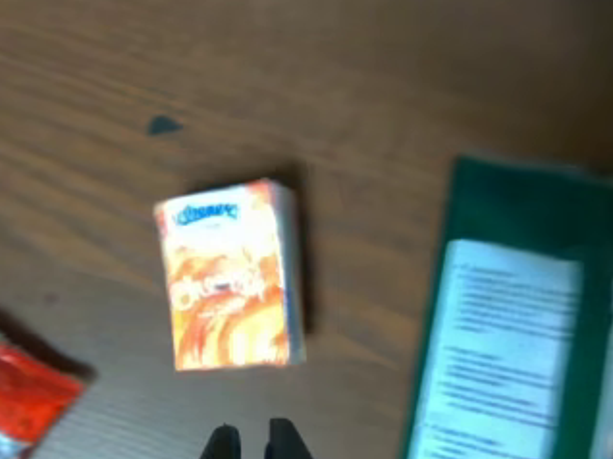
Query: Is the width of the orange Kleenex tissue pack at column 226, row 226 under 27 mm?
Result: No.
Query: Could you check if the mint packet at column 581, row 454 is to the left or right of the orange Kleenex tissue pack in this image?
Result: Right.
Query: To be placed on the mint packet, does the orange Kleenex tissue pack have to go down or up in the frame?
Result: Down.
